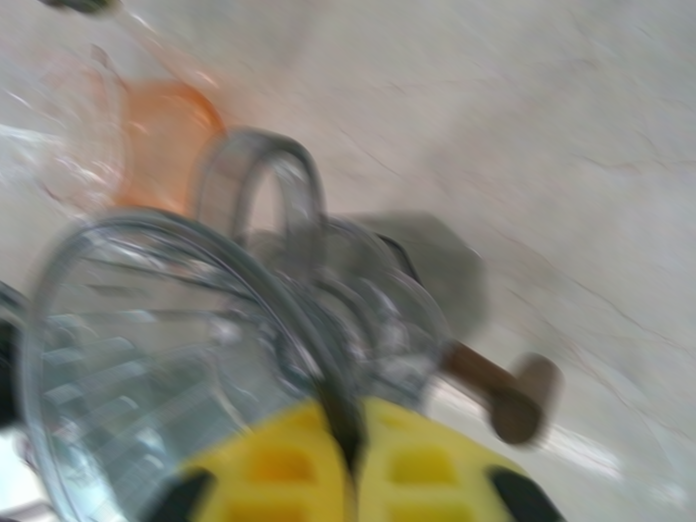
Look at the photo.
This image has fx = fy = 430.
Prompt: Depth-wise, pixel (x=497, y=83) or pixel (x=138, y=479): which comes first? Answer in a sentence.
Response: Between pixel (x=497, y=83) and pixel (x=138, y=479), the lens is nearest to pixel (x=138, y=479).

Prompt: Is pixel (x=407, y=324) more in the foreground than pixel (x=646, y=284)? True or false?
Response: true

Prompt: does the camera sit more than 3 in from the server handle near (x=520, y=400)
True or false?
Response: true

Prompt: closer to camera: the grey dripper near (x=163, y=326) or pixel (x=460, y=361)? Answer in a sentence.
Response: In the depth comparison of the grey dripper near (x=163, y=326) and pixel (x=460, y=361), the closer one is the grey dripper near (x=163, y=326).

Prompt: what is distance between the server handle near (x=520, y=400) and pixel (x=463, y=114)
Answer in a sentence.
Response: The straight-line distance between the server handle near (x=520, y=400) and pixel (x=463, y=114) is 6.1 in.

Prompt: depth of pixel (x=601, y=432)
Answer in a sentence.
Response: The distance from the camera to pixel (x=601, y=432) is 8.4 in.

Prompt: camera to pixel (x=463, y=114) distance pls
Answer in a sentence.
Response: The depth of pixel (x=463, y=114) is 9.1 in.

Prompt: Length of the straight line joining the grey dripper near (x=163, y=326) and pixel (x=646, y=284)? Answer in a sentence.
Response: Taking depth into account, the grey dripper near (x=163, y=326) and pixel (x=646, y=284) are 8.3 in apart.

